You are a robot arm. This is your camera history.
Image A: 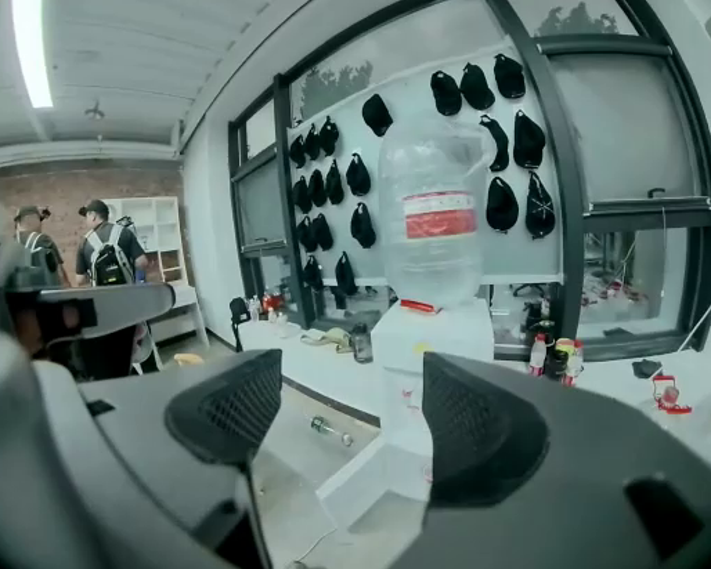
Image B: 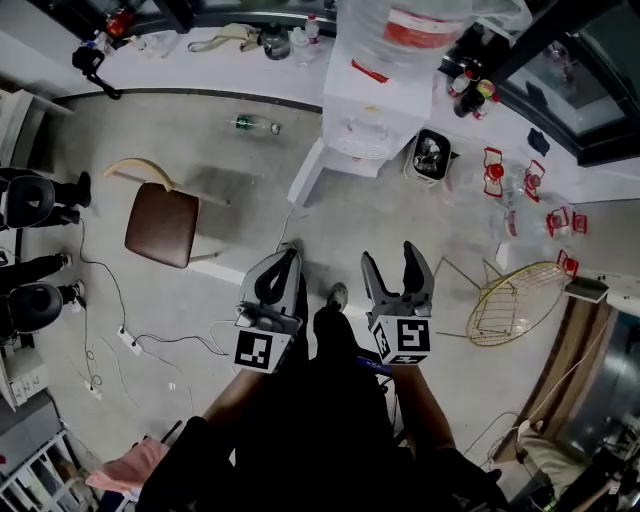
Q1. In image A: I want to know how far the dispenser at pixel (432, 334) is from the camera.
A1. 0.47 m

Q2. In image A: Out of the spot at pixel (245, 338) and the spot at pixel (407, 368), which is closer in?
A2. the spot at pixel (407, 368)

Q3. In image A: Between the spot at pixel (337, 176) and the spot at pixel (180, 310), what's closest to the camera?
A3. the spot at pixel (337, 176)

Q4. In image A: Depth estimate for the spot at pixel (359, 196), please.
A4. 1.20 m

